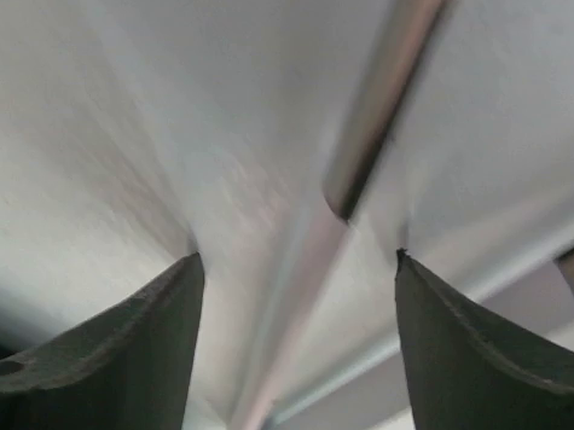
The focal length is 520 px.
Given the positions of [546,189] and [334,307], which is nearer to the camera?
[546,189]

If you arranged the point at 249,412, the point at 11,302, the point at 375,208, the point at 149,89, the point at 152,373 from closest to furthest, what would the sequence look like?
the point at 152,373 → the point at 149,89 → the point at 375,208 → the point at 11,302 → the point at 249,412

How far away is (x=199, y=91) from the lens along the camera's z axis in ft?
0.389

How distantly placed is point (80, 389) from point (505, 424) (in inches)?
2.18

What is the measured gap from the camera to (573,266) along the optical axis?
0.494 feet

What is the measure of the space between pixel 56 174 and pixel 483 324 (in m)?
0.107

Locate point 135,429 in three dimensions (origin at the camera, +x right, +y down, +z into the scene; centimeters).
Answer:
(-2.5, 3.6, 8.8)

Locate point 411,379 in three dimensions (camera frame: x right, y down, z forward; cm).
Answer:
(3.0, 4.0, 12.5)

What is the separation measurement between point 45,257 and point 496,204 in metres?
0.128

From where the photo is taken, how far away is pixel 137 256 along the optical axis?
5.99 inches

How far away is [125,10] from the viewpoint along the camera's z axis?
0.352 feet

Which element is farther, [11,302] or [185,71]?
[11,302]

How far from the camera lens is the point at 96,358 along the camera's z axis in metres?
0.080

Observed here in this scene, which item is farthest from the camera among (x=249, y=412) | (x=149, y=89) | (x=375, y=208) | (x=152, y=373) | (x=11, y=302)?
(x=249, y=412)

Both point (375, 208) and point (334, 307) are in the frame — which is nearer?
point (375, 208)

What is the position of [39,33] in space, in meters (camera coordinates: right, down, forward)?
(-0.052, -0.038, 0.111)

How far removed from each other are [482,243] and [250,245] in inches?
2.61

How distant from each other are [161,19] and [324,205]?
2.40 inches

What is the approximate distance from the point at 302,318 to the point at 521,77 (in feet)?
0.311

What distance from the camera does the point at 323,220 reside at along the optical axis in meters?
0.143

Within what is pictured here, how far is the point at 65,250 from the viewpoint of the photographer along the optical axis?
0.151 meters

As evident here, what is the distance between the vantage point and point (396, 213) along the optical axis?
14.1 cm

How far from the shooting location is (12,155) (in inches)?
5.14
